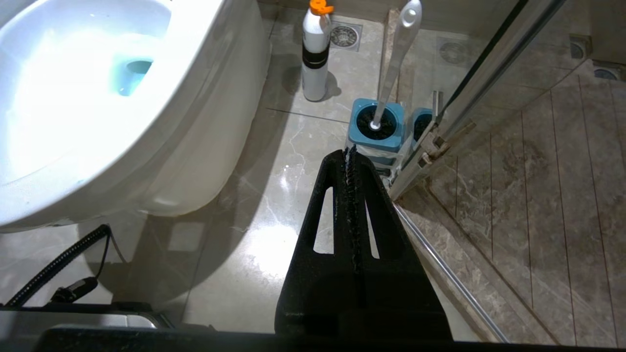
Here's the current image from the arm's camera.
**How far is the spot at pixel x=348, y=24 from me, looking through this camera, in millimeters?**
Approximately 922 mm.

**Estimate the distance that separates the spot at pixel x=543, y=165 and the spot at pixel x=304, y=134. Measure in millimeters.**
Approximately 580 mm.

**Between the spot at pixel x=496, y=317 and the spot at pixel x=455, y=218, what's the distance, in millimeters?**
Approximately 204 mm.

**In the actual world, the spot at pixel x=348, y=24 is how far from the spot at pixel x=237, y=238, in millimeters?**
Approximately 679 mm.

